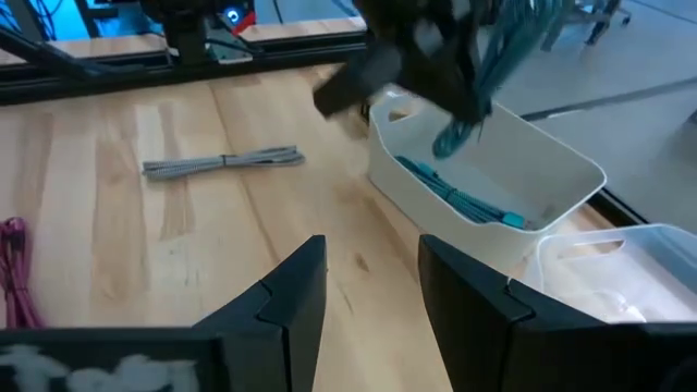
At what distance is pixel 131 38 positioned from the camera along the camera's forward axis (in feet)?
1.886

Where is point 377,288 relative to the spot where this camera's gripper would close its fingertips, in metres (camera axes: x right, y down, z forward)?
(0.016, 0.061, 0.194)

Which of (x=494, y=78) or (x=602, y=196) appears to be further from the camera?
(x=602, y=196)

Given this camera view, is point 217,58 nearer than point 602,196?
No

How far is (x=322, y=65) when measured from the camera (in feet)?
1.914

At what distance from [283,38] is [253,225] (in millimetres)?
395

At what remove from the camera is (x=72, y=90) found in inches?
17.85

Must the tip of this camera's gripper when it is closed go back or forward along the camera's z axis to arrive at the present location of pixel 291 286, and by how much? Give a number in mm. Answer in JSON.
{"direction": "back", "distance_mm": 36}

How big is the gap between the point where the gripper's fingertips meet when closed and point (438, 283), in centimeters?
2.0

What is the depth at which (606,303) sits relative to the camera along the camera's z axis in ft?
1.017

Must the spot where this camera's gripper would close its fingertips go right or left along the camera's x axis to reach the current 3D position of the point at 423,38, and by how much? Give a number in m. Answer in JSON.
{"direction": "right", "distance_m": 0.034}

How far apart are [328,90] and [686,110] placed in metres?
3.277

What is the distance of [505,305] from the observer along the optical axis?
0.219 feet

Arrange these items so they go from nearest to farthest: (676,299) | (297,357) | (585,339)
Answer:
(585,339), (297,357), (676,299)

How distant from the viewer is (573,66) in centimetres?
283.2

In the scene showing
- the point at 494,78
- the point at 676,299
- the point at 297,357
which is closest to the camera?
the point at 297,357

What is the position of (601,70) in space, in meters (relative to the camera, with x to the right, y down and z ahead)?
(2.052, -1.000, 2.819)

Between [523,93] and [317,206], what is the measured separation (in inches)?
100.24

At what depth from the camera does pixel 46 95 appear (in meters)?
0.445

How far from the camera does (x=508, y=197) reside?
38.9 cm

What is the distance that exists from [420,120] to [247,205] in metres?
0.224

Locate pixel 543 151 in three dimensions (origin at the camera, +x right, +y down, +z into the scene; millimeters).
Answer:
(196, -43, 350)

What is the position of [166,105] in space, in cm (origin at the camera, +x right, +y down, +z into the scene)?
(-23.8, -11.9, 46.6)

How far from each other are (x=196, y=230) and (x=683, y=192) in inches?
94.13

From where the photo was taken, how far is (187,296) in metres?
0.282

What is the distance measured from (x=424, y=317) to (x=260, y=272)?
0.463 feet

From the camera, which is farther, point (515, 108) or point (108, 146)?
point (515, 108)
